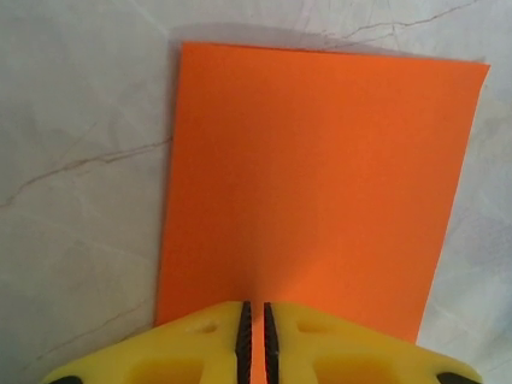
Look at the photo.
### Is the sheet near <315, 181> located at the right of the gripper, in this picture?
yep

